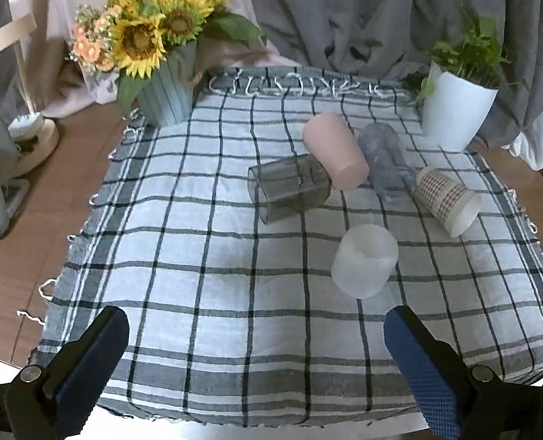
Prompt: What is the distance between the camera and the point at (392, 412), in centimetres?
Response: 26.3 cm

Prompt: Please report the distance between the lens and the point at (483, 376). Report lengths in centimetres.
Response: 6.3 cm

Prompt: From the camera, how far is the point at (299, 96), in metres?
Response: 0.618 m

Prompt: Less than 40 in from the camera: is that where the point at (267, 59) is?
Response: yes

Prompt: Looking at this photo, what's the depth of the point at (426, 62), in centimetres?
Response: 61.5 cm

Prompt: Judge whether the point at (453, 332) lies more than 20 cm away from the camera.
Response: yes

